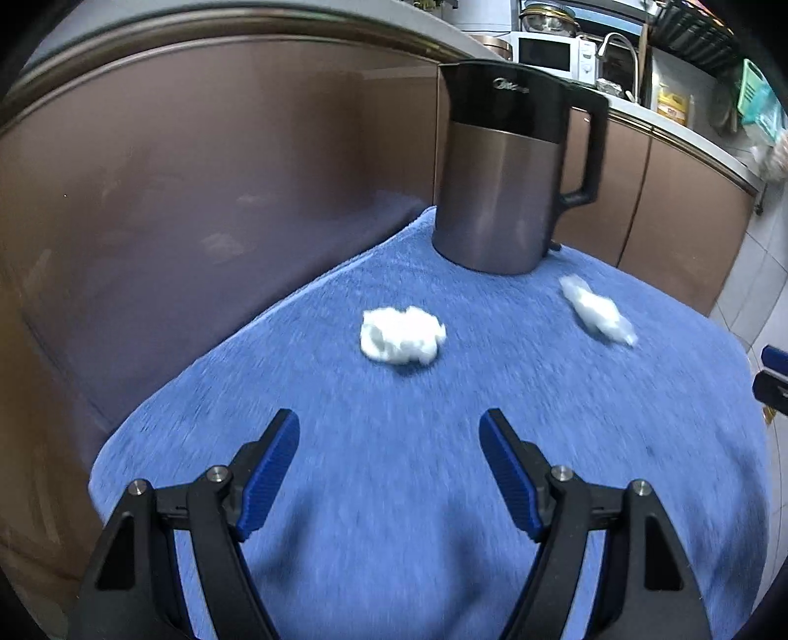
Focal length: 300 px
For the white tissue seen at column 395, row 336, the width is 3.9cm.
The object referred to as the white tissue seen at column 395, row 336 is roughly 6.5cm long.
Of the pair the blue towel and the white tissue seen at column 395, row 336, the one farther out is the white tissue.
